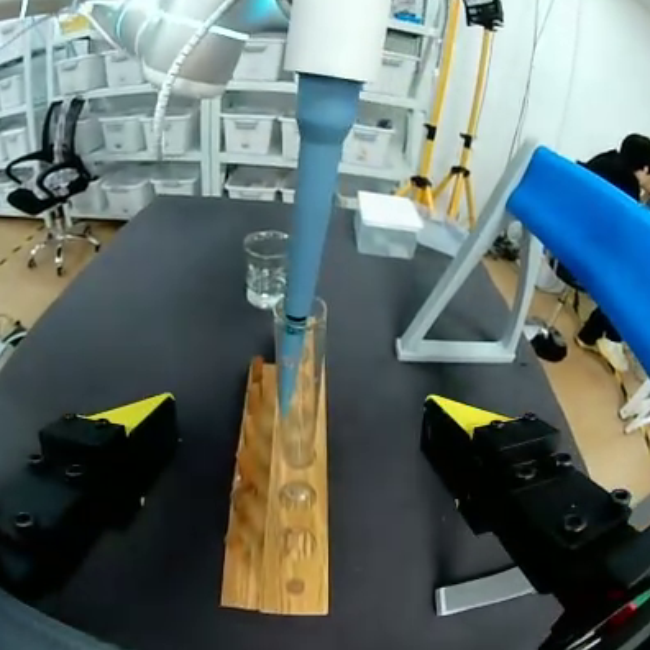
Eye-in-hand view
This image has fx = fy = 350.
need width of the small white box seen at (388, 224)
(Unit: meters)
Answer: about 0.110 m
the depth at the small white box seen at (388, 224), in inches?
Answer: about 21.7 in
